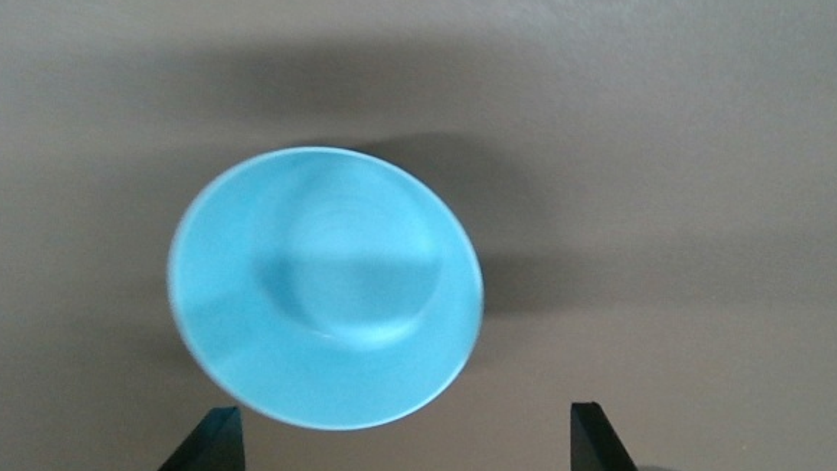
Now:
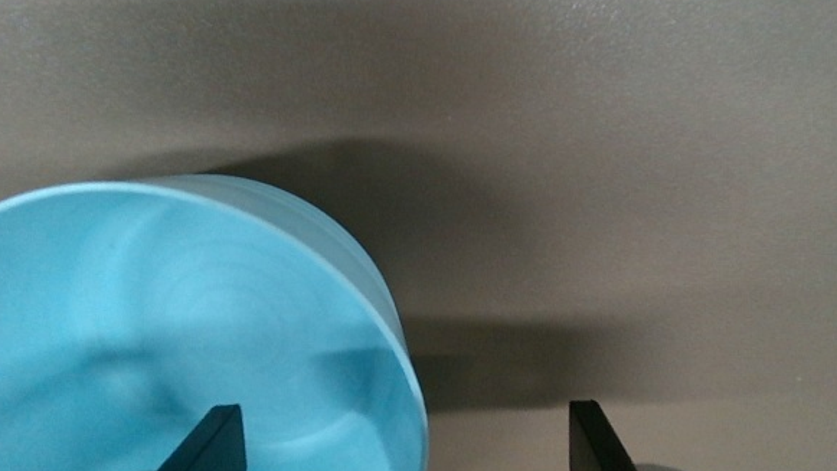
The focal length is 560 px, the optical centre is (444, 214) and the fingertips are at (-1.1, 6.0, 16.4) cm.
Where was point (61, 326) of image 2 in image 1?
[239, 249]
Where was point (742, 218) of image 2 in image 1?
[675, 188]
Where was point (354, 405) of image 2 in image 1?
[418, 313]
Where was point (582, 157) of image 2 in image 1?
[572, 147]
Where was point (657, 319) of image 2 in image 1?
[620, 253]
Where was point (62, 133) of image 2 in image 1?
[251, 125]
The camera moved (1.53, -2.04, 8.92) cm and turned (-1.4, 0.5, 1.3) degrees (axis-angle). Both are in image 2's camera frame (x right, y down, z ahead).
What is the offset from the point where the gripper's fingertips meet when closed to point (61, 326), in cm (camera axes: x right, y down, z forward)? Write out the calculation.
Match in image 1: (239, 249)
Lens distortion: small
With the camera's turn undone = (239, 249) rotated by (1.4, -0.5, -1.3) degrees = (234, 240)
Disparity in x = 234 - 61 = 173 px
Pixels from centre = 234 - 444 = -210 px
Depth = (focal length * move right - pixels from centre * move ahead) / disparity = (560 * 1.53 - (-210) * 8.92) / 173 = (856.8 - (-1873.2)) / 173 = 2730 / 173 = 15.8 cm
Right of the camera: about -11.0 cm
Down from the camera: about 3.2 cm
Offset = (right, down, depth) - fingertips = (-11.0, 3.2, 15.8) - (-1.1, 6.0, 16.4) = (-9.9, -2.8, -0.6) cm
Is that point where the fingertips would close? no
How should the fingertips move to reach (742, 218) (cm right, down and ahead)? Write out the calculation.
Match in image 1: (675, 188)
Lens distortion: small
With the camera's turn undone = (675, 188) rotated by (1.4, -0.5, -1.3) degrees = (669, 169)
Disparity in x = 669 - 742 = -73 px
Pixels from centre = 669 - 444 = 225 px
Depth = (focal length * move right - pixels from centre * move ahead) / disparity = (560 * 1.53 - 225 * 8.92) / (-73) = (856.8 - 2007) / (-73) = -1150.2 / (-73) = 15.8 cm
Right of the camera = (x - centre x) * depth / focal length = (742 - 444) * 15.8 / 560 = 8.4 cm
Down from the camera = (y - centre y) * depth / focal length = (218 - 214) * 15.8 / 560 = 0.1 cm
Offset = (right, down, depth) - fingertips = (8.4, 0.1, 15.8) - (-1.1, 6.0, 16.4) = (9.5, -5.9, -0.6) cm
Is that point where the fingertips would close? no
